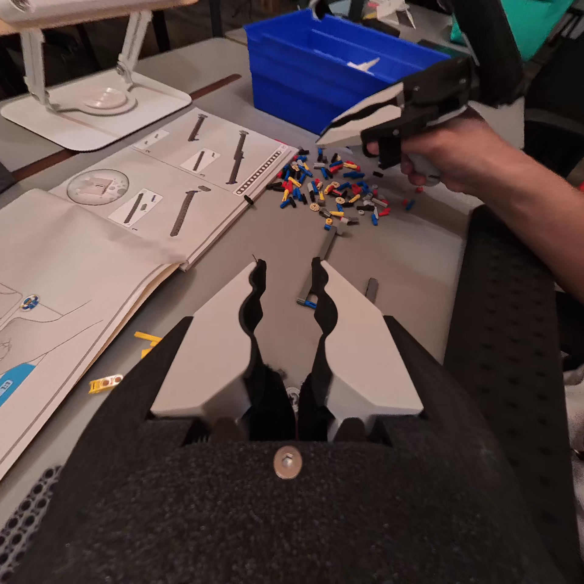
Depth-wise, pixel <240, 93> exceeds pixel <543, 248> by 0.193 m.
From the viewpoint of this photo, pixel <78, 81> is 0.403 m away.
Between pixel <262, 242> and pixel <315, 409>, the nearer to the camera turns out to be pixel <315, 409>.
